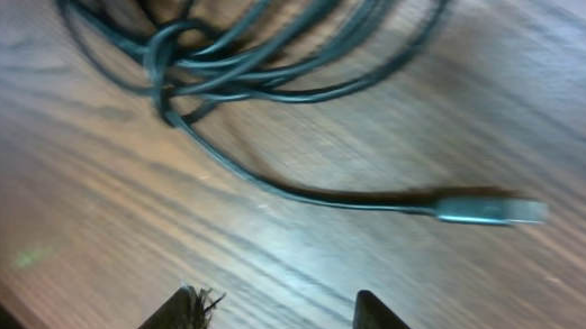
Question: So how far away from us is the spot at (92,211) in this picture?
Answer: 210 mm

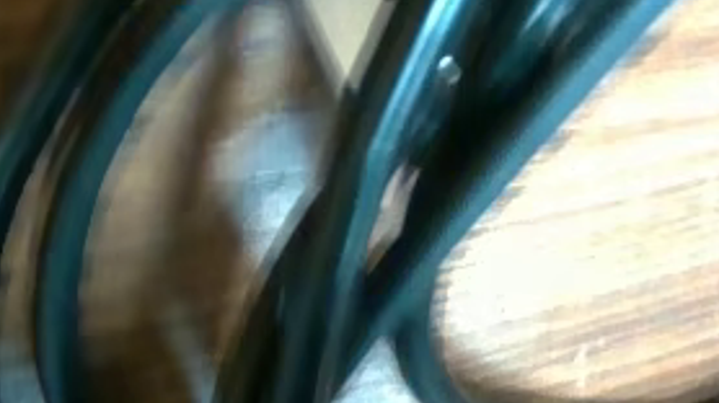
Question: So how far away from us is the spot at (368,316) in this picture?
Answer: 89 mm

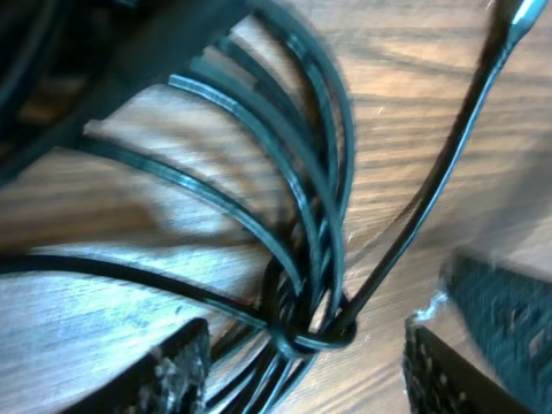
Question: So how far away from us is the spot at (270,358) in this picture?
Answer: 142 mm

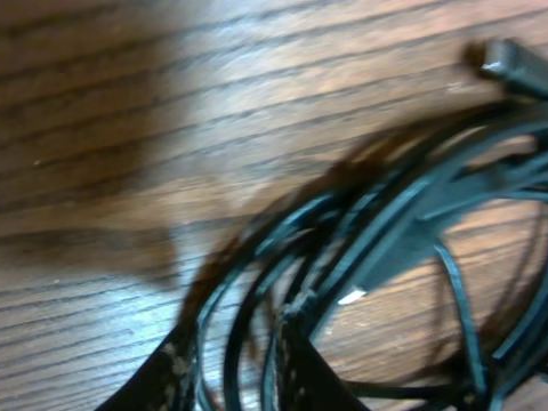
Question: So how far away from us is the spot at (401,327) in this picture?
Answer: 150 mm

